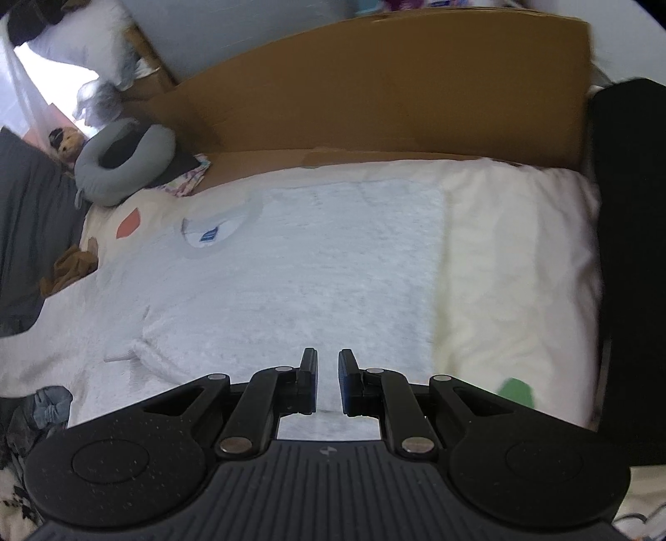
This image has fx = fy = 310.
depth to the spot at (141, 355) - 14.2 inches
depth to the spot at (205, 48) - 17.8 inches
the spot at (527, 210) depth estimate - 10.9 inches
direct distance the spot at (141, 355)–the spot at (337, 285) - 11.4 inches
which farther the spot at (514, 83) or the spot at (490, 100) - the spot at (490, 100)
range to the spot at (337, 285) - 12.4 inches
